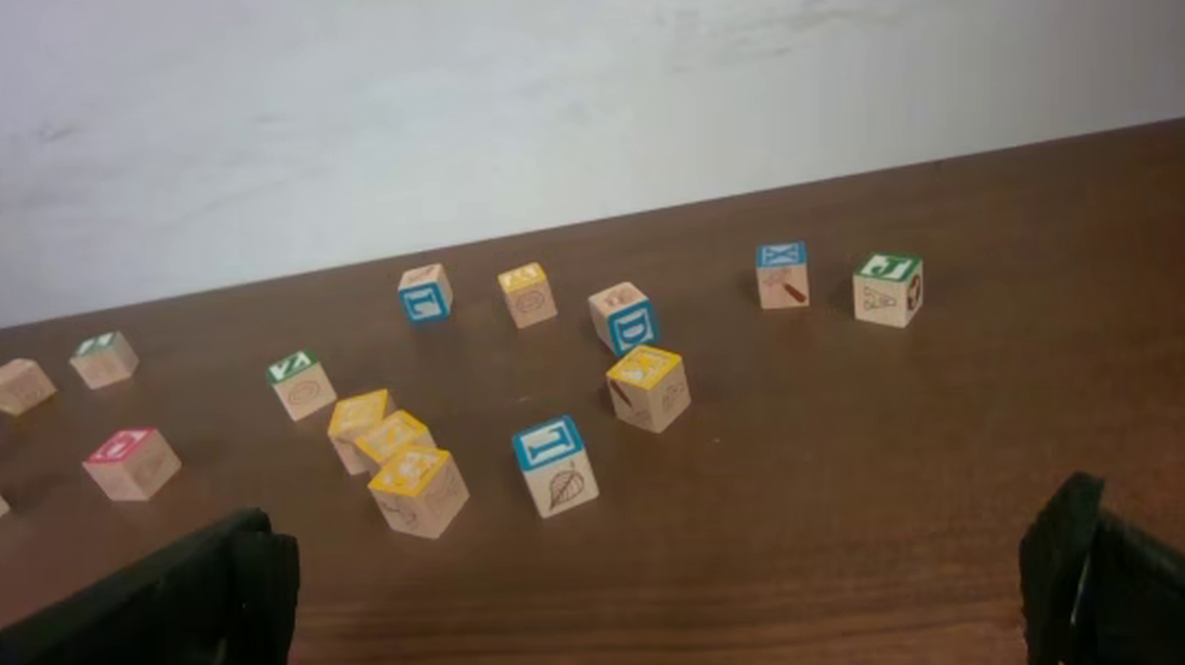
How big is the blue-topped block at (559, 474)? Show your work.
True span ≈ 4.1 cm
Edges: (540, 426), (572, 507)
Apparent span = √((572 - 540)² + (507 - 426)²) = 87 px
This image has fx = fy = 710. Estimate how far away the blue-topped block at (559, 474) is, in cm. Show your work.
Depth = focal length · true span / apparent span = 710 · 4.1 / 87 = 33.5 cm
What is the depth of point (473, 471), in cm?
37.9
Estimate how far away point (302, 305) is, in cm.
61.7
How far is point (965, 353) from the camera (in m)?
0.377
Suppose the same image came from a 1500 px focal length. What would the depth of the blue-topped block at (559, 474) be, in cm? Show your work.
Depth = focal length · true span / apparent span = 1500 · 4.1 / 87 = 70.7 cm
